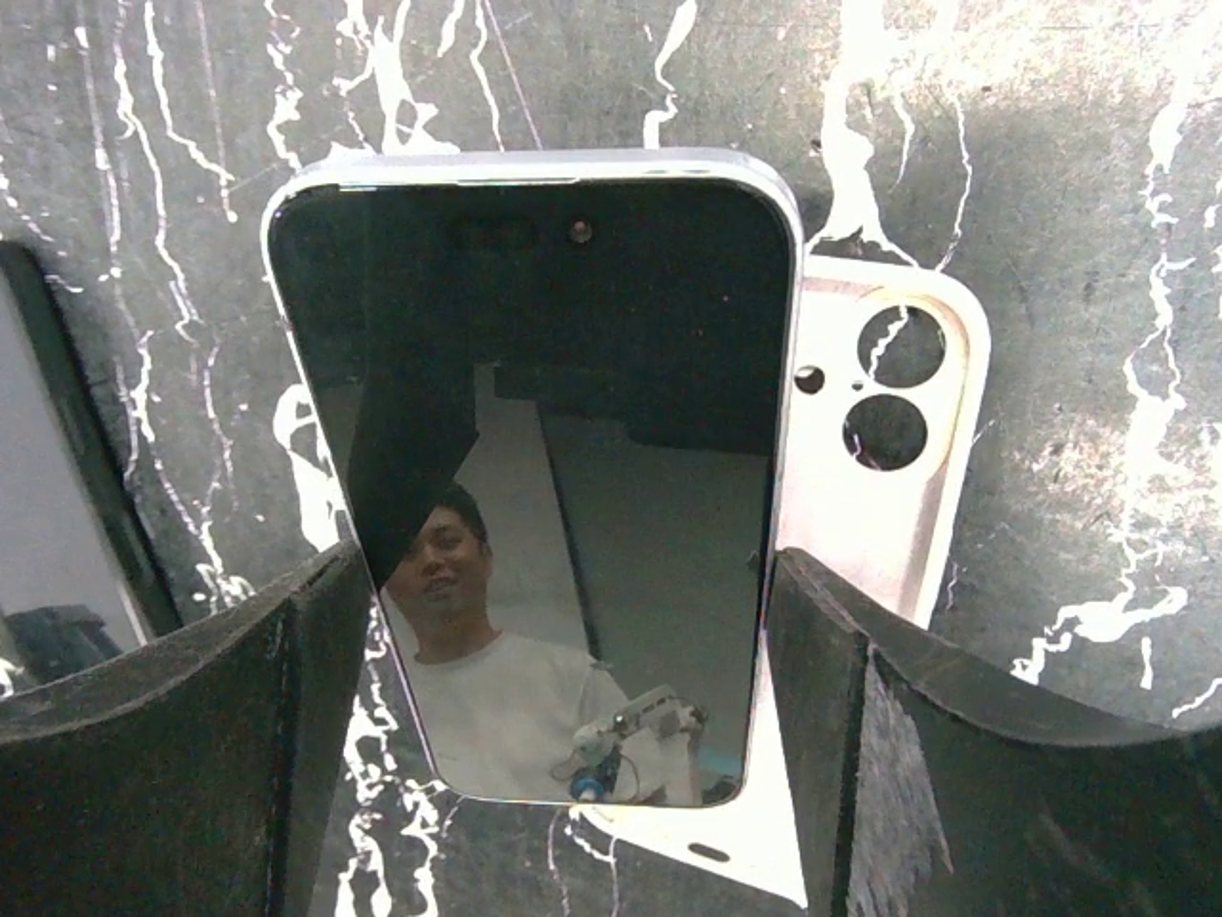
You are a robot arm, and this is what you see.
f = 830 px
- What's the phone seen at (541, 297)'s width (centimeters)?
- It measures about 6.8 cm.
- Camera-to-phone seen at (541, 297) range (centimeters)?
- The phone seen at (541, 297) sits about 11.1 cm away.
